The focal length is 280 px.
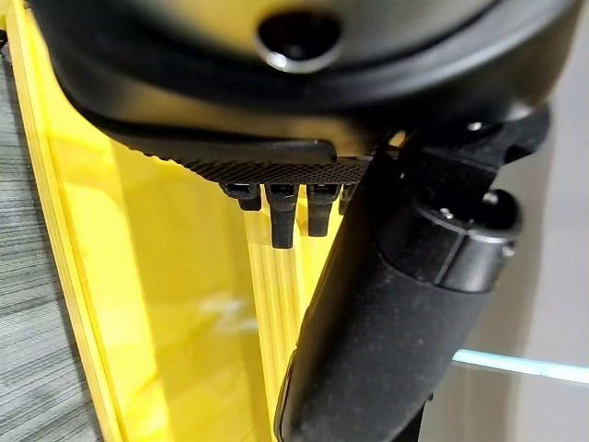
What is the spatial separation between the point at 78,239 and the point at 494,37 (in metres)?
0.527

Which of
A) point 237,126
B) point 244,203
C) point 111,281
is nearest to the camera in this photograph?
point 237,126

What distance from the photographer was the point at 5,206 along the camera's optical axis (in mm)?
463

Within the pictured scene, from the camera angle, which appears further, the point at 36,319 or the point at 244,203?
the point at 36,319

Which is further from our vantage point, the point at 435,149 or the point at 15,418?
the point at 15,418

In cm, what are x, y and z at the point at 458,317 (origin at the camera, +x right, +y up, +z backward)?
(3.4, -1.9, -6.3)

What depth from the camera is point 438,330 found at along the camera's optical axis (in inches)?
2.57

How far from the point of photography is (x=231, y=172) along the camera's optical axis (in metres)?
0.087

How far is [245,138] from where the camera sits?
60mm

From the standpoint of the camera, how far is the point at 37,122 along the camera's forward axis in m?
0.372

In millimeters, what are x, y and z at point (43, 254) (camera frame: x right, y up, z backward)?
(-493, -39, -512)

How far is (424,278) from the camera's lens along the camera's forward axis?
0.199ft

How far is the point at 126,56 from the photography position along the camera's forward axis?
0.041 metres

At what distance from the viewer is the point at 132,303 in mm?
482

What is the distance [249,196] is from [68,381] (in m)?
0.684

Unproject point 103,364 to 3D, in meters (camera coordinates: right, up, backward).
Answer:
(-0.336, -0.212, -0.452)

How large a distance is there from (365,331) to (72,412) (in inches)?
29.97

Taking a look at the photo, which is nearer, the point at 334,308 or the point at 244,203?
the point at 334,308

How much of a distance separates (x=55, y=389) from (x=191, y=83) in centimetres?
74.6

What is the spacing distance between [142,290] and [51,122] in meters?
0.285

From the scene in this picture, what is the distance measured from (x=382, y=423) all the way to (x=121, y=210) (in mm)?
513

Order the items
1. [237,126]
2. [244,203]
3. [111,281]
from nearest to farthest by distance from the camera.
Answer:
[237,126] < [244,203] < [111,281]

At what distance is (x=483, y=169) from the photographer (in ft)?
0.186
